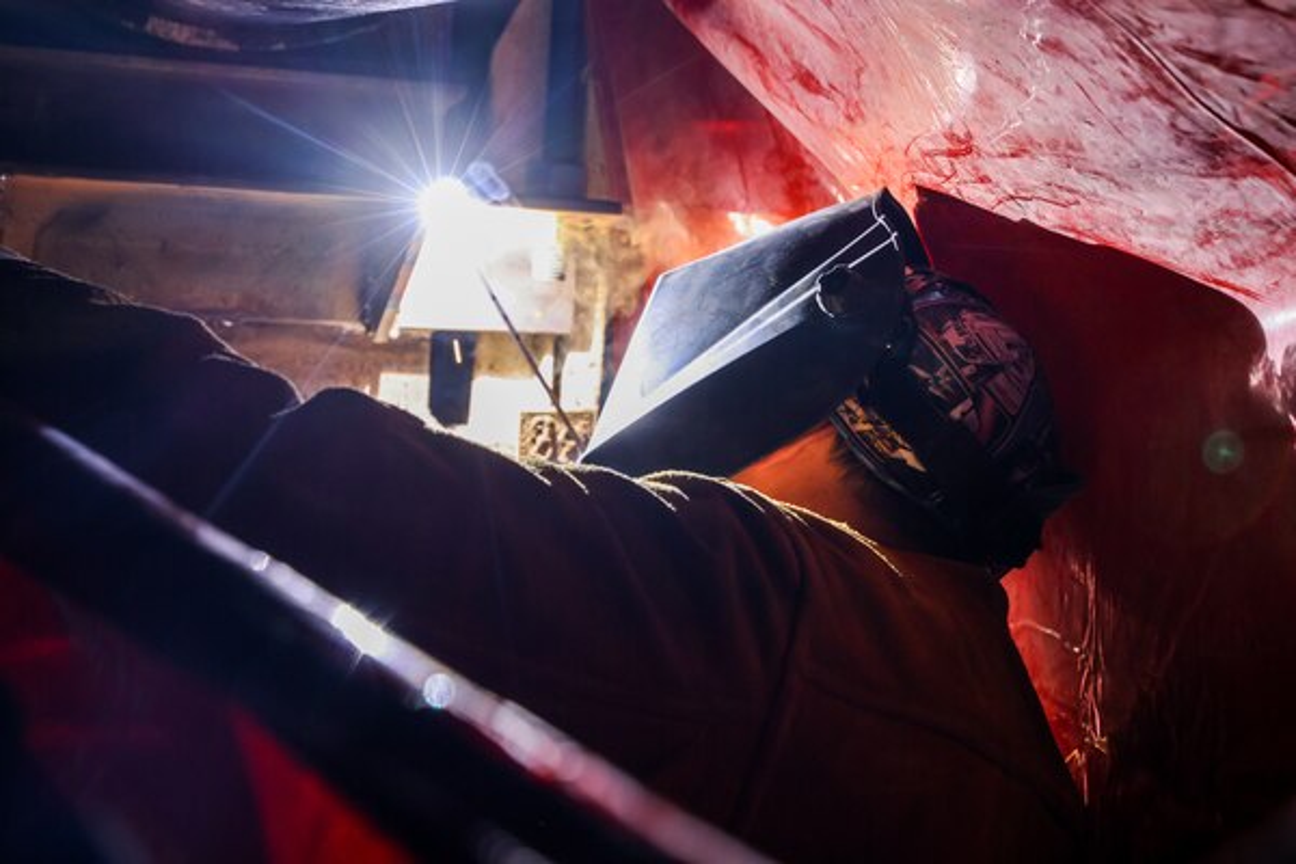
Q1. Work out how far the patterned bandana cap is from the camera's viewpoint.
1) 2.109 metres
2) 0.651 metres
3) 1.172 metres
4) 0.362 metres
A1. 2) 0.651 metres

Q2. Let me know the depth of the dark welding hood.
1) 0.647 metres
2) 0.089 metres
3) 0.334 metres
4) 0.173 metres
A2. 1) 0.647 metres

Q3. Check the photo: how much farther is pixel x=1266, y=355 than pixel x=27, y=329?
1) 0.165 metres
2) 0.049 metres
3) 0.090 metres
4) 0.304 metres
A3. 1) 0.165 metres

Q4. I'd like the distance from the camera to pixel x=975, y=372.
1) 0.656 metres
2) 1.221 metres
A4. 1) 0.656 metres

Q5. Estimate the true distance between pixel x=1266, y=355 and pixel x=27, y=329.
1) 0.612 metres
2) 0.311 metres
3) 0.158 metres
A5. 1) 0.612 metres

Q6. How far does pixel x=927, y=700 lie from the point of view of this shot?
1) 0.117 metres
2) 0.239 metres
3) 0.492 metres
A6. 3) 0.492 metres

